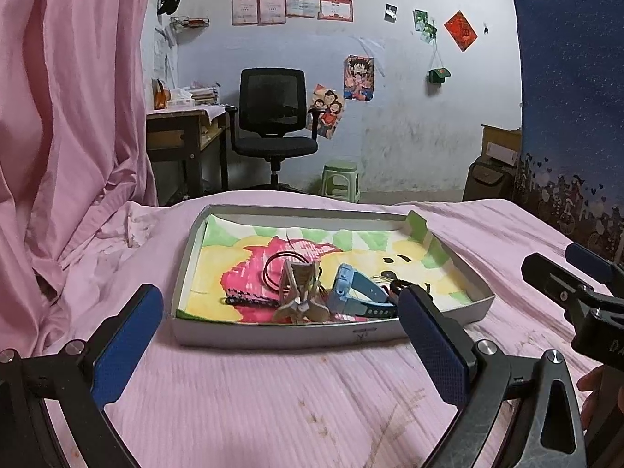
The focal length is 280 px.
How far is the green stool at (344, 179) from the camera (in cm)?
210.4
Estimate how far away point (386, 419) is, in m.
0.15
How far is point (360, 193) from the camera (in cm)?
230.0
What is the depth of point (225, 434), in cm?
13.5
